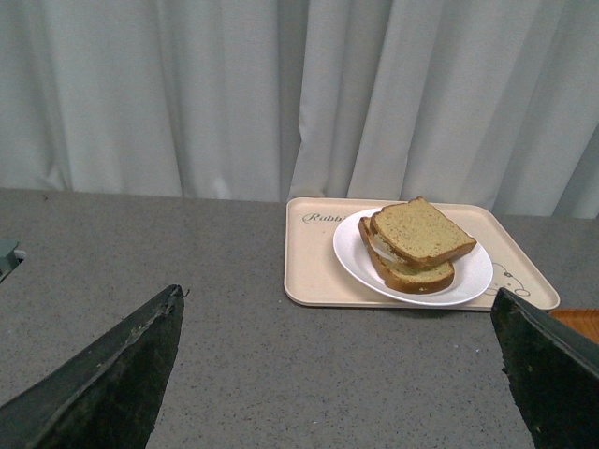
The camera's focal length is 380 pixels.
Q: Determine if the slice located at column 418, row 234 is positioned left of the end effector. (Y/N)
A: N.
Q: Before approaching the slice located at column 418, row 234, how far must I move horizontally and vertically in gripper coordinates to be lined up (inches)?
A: right by 6.0, down by 7.6
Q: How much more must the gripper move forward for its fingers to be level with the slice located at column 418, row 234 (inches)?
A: 14.1
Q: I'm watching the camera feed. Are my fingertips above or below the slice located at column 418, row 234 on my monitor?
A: Below.
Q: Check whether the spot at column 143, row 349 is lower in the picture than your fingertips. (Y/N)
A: Y.
